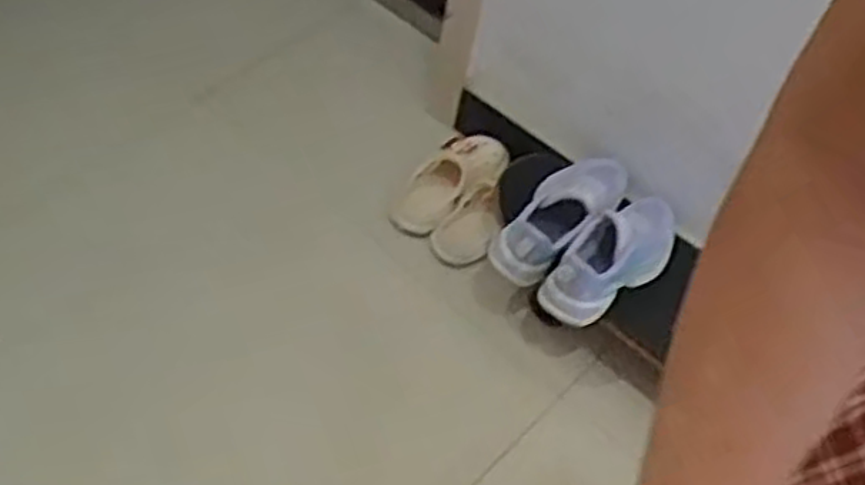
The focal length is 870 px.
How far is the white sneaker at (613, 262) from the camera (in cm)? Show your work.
Opposite edges: (542, 308), (673, 214)
Actual size across the line of sight ≈ 22.0 cm
Size in the image = sqrt((673 - 542)^2 + (308 - 214)^2) = 161 px
Distance = focal length * actual size / size in the image = 870 * 22.0 / 161 = 118.9 cm
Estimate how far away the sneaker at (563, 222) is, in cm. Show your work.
Opposite edges: (497, 271), (614, 160)
Actual size across the line of sight ≈ 22.3 cm
Size in the image = sqrt((614 - 497)^2 + (271 - 160)^2) = 161 px
Distance = focal length * actual size / size in the image = 870 * 22.3 / 161 = 120.5 cm
